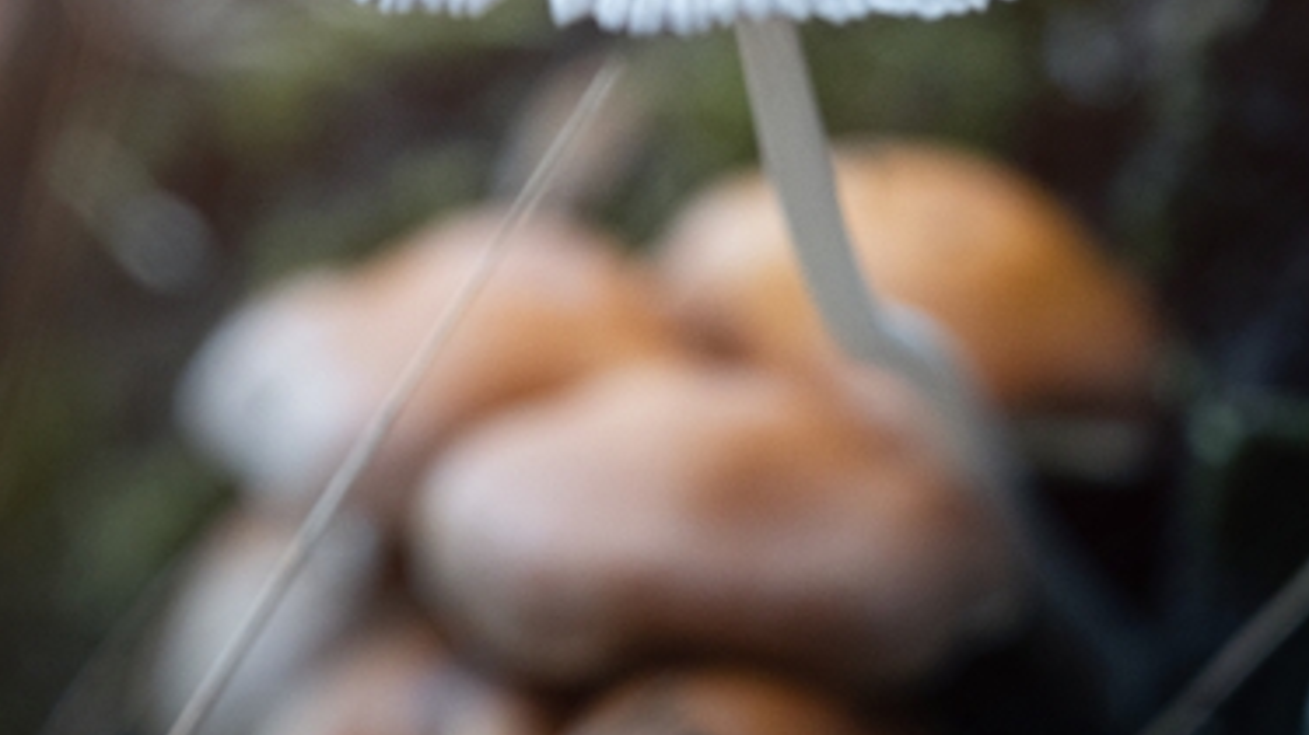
3D dist the thin mushroom stem at (904, 334) to the brown mushroom cap at (708, 530): 0.5 in.
measured depth of the brown mushroom cap at (708, 530): 3.4 in.
point-to-point distance the surface at (673, 558)–the surface at (806, 460): 0.3 in.
sensor-to-surface at (708, 453) distance: 3.5 in.
viewer distance to the thin mushroom stem at (904, 334): 3.1 in.
